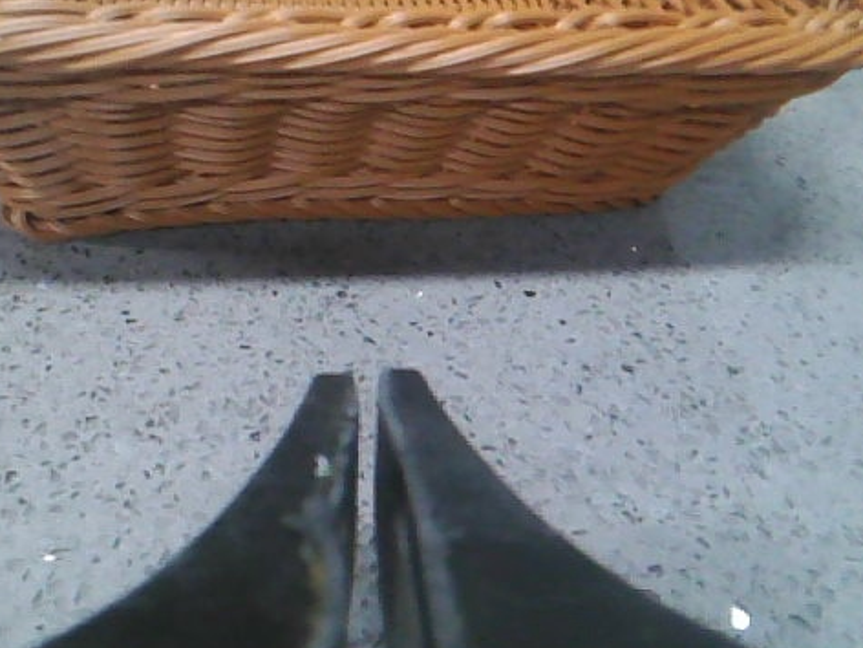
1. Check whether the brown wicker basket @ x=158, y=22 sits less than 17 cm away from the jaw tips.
yes
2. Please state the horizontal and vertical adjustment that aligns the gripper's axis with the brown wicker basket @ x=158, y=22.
3.7 cm to the left, then 4.8 cm up
